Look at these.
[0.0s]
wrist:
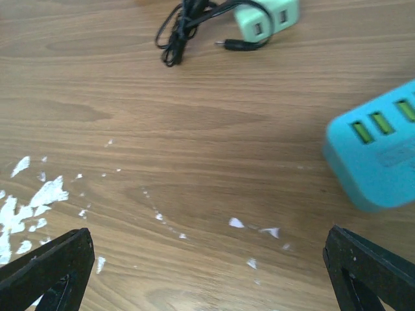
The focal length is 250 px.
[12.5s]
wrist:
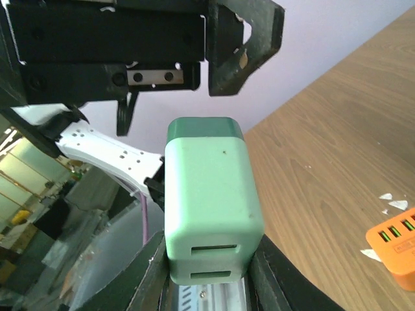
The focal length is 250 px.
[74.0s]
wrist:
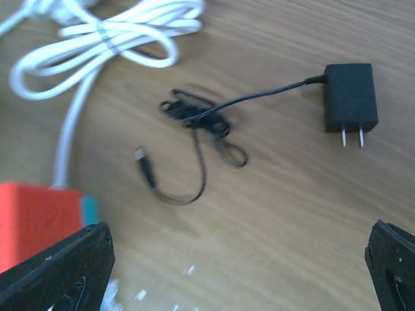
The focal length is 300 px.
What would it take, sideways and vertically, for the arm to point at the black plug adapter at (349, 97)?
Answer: Right by 8.1 cm, up by 0.2 cm
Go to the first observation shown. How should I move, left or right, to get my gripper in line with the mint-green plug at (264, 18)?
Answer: Right
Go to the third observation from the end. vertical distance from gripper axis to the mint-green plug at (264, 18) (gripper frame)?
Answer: Up by 8.1 cm
